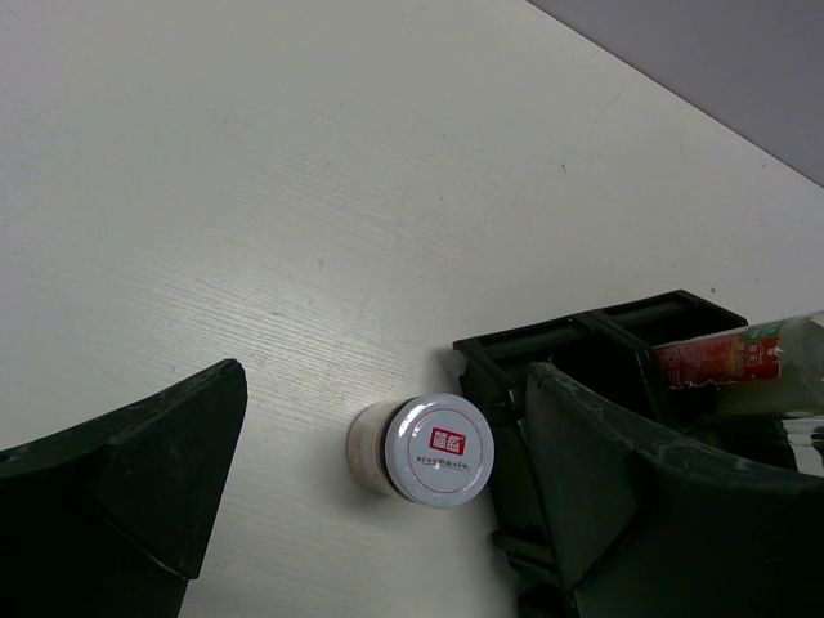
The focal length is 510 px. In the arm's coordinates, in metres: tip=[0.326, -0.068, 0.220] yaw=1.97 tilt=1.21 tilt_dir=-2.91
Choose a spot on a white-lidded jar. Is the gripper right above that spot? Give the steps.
White-lidded jar: pixel (421, 449)
Going straight down, the gripper lands at: (271, 422)
Gap right in the image ~ 0.065 m
Gap up in the image ~ -0.019 m
Image right, in the arm's axes = (cos(yaw), sin(yaw)) = (cos(1.97), sin(1.97)) = (-0.389, 0.921)
Image up, in the arm's axes = (-sin(yaw), cos(yaw)) = (-0.921, -0.389)
Move = gap right * image right + gap up * image up = 0.065 * (-0.389, 0.921) + (-0.019) * (-0.921, -0.389) = (-0.008, 0.067) m
Goal = tip + move = (0.326, -0.068) + (-0.008, 0.067) = (0.318, -0.001) m
Length of the move = sqrt((-0.008)**2 + 0.067**2) = 0.067 m
Lined up (within 0.02 m)? 0.067 >= 0.02, so no
